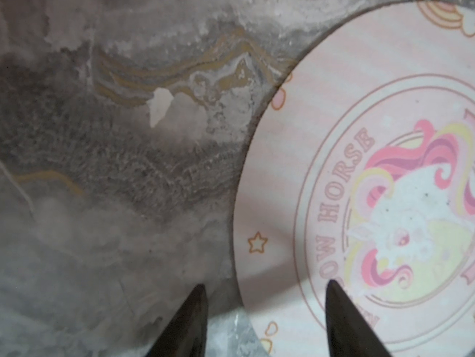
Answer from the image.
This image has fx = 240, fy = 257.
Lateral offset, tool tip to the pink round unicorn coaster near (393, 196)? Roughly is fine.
Probably 2 inches right.
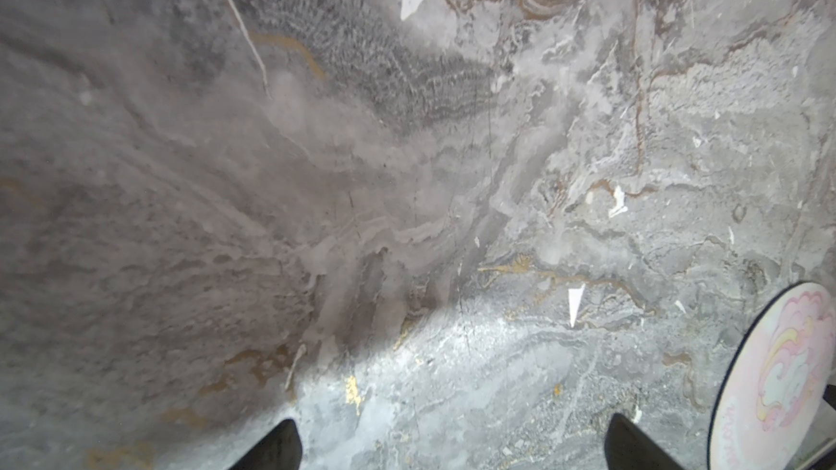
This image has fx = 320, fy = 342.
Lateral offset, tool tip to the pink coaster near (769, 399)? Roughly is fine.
Probably 10 inches right.
